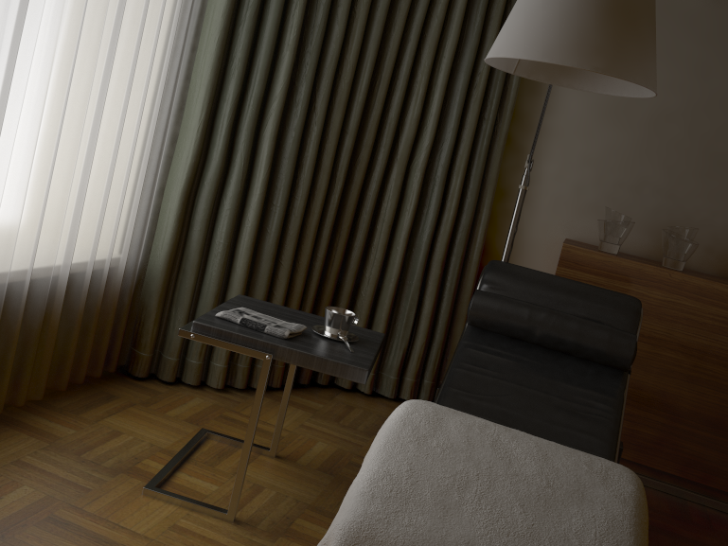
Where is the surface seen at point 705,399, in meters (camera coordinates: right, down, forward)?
(1.38, 0.51, 3.53)

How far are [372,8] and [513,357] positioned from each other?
5.05ft

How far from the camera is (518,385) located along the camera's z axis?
2.86 meters

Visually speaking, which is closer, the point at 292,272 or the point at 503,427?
the point at 503,427

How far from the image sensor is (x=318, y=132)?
11.1ft

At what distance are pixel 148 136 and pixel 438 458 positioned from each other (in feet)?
5.48

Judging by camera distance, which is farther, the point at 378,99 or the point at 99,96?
the point at 378,99

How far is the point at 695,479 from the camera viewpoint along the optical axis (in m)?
3.57

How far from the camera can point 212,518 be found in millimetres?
2403

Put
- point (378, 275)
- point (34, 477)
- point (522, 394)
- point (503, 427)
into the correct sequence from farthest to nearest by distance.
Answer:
point (378, 275), point (522, 394), point (34, 477), point (503, 427)

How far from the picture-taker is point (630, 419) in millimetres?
3617

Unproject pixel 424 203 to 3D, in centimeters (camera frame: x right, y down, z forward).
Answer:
(27, -31, 378)

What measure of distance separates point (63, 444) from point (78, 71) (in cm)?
116

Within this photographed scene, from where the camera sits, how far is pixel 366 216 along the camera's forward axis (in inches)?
144

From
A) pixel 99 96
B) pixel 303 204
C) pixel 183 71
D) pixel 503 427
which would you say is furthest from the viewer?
pixel 303 204

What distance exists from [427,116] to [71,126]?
1.66 m

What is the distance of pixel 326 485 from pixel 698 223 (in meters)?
2.17

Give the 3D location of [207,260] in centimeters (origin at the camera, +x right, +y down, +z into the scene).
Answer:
(-63, -5, 333)

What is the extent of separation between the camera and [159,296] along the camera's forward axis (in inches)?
128

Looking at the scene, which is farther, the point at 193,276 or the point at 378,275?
the point at 378,275

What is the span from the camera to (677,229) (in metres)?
3.60

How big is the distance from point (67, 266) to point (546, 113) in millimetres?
2379

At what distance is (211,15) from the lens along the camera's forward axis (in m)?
3.09
